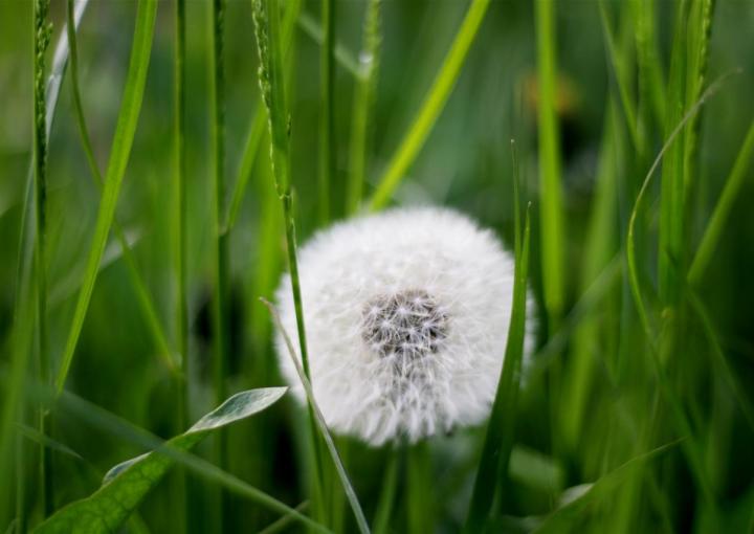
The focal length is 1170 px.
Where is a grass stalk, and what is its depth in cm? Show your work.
Pixel: (505, 384)
Edge pixels: (483, 529), (514, 149)
Span in pixels = sqrt((514 - 483)^2 + (529 - 149)^2) = 381 px
Real span ≈ 6.4 cm
Depth = focal length * real span / span in pixels = 1170 * 6.4 / 381 = 19.7 cm
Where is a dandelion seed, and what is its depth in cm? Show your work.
Pixel: (402, 321)
Edge pixels: (360, 437), (442, 210)
Span in pixels = sqrt((442 - 360)^2 + (437 - 210)^2) = 241 px
Real span ≈ 4.6 cm
Depth = focal length * real span / span in pixels = 1170 * 4.6 / 241 = 22.3 cm
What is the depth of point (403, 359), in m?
0.22
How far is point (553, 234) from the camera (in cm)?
26.8
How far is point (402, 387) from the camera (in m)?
0.22
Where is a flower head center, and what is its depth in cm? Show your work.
Pixel: (404, 325)
Edge pixels: (362, 326), (446, 325)
Span in pixels = sqrt((446 - 362)^2 + (326 - 325)^2) = 84 px
Real span ≈ 1.6 cm
Depth = focal length * real span / span in pixels = 1170 * 1.6 / 84 = 22.3 cm
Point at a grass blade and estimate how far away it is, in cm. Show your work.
Pixel: (641, 198)
Edge pixels: (647, 336), (723, 74)
Span in pixels = sqrt((723 - 647)^2 + (336 - 74)^2) = 273 px
Real span ≈ 4.7 cm
Depth = focal length * real span / span in pixels = 1170 * 4.7 / 273 = 20.1 cm
